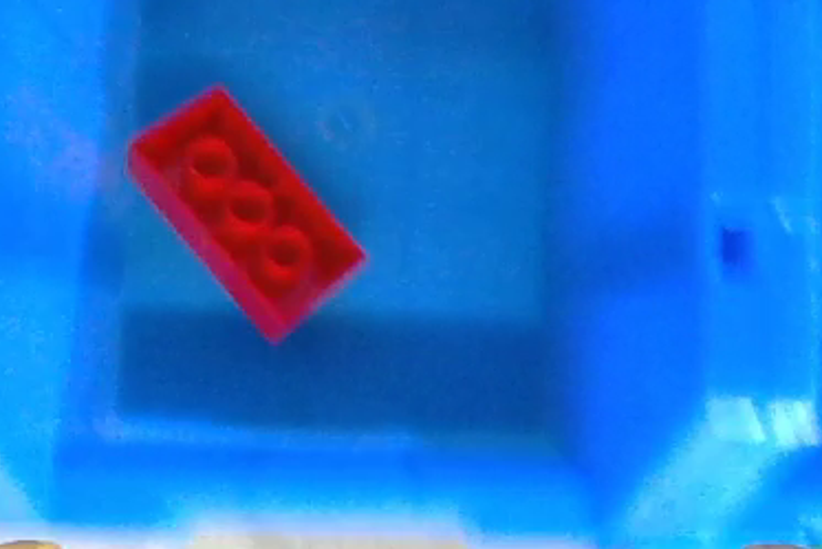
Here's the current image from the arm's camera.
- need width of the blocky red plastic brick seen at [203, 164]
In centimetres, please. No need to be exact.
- Approx. 3 cm
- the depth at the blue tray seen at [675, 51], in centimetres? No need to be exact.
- Approx. 18 cm
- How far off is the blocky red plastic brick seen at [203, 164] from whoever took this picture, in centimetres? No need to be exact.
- Approx. 23 cm
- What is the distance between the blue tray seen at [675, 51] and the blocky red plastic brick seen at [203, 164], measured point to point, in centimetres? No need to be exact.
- Approx. 12 cm
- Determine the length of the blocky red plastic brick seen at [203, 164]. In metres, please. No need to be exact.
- Approx. 0.06 m
